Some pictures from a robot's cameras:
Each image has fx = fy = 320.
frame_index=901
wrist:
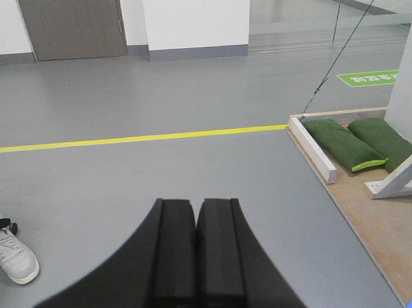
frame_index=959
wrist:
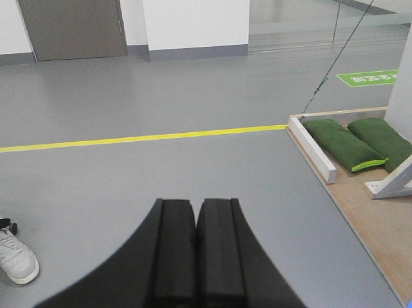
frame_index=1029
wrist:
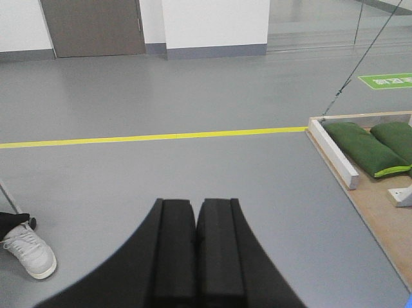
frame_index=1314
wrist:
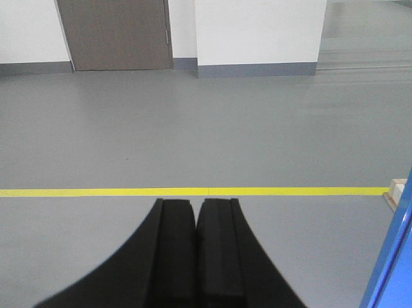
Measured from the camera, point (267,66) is 8.4ft away.
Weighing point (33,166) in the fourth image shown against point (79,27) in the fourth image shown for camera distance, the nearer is point (33,166) in the fourth image shown.
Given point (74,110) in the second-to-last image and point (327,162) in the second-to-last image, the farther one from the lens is point (74,110) in the second-to-last image.
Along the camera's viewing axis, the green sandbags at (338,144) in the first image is 5.1ft out.
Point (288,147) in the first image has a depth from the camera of 5.6ft.
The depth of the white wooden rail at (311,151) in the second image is 5.1ft.
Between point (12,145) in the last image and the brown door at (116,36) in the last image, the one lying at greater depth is the brown door at (116,36) in the last image.
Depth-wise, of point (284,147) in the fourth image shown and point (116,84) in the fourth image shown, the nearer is point (284,147) in the fourth image shown.
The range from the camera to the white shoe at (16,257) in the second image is 3.6ft.
